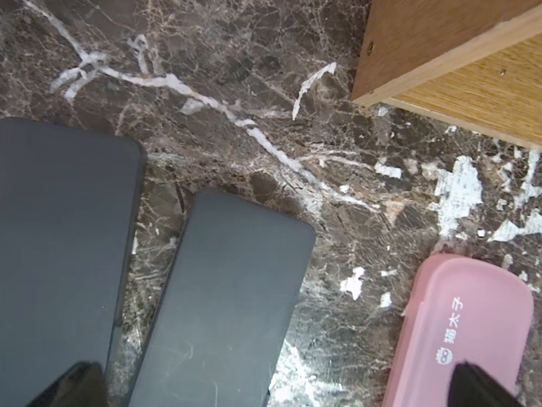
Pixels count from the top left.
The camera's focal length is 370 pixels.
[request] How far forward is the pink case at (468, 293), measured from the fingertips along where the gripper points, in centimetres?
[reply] Approximately 10.4 cm.
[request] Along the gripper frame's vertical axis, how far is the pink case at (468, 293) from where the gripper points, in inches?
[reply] Down 2.8 in.
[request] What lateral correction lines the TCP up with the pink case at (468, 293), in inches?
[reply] Right 4.5 in.
